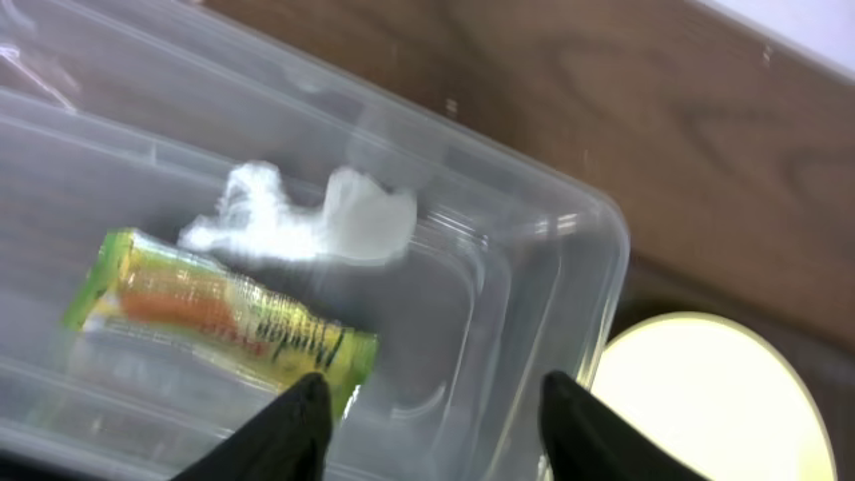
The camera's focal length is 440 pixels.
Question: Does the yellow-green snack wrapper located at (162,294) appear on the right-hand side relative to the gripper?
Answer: Nope

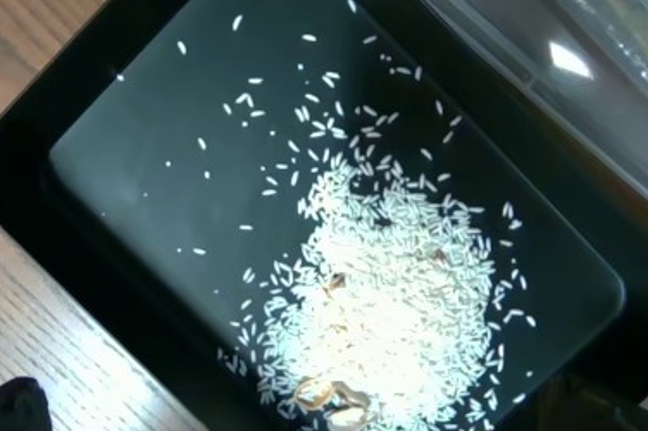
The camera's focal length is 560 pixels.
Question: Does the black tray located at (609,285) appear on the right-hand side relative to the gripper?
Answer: Yep

